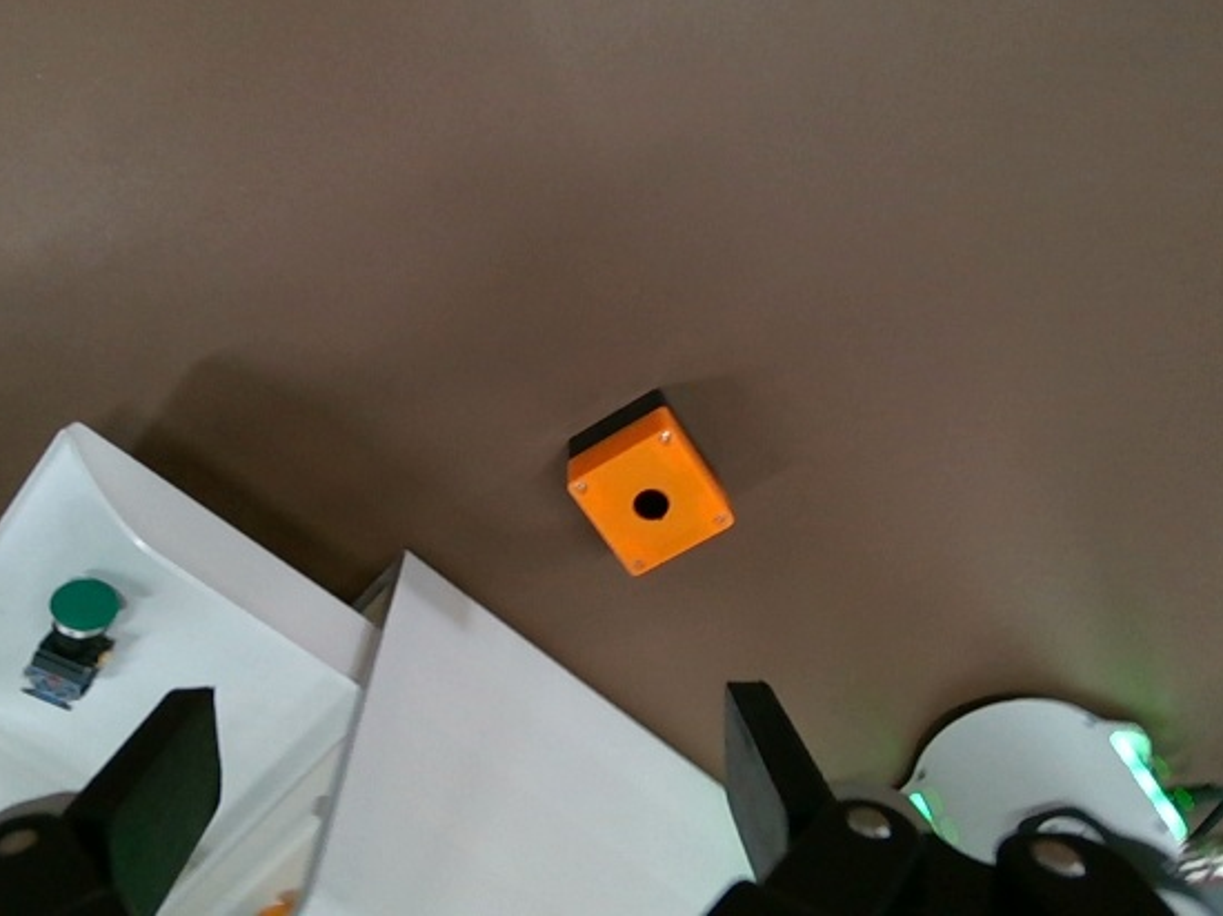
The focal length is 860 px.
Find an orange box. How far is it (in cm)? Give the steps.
Pixel: (645, 488)
Edges: (601, 421), (685, 550)
Apparent size = √((685 - 601)² + (550 - 421)²) = 154 px
True size ≈ 9.6 cm
Distance = focal length · true size / apparent size = 860 · 9.6 / 154 = 53.6 cm
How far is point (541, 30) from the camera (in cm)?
47.8
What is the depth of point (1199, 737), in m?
0.640
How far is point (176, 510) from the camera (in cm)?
50.2
